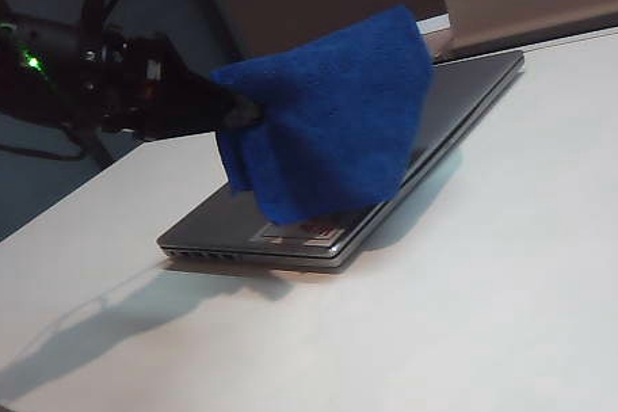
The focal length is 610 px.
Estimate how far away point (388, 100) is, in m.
0.402
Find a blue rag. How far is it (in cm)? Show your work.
Location: (342, 98)
Edges: (224, 161), (426, 91)
Size in the image = sqrt((426 - 224)^2 + (161 - 91)^2) = 214 px
Physical size ≈ 14.4 cm
Distance = focal length * physical size / size in the image = 610 * 14.4 / 214 = 41.0 cm
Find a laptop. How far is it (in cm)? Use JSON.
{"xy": [224, 229], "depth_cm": 52.7}
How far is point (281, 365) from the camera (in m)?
0.371
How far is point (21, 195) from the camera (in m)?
2.558
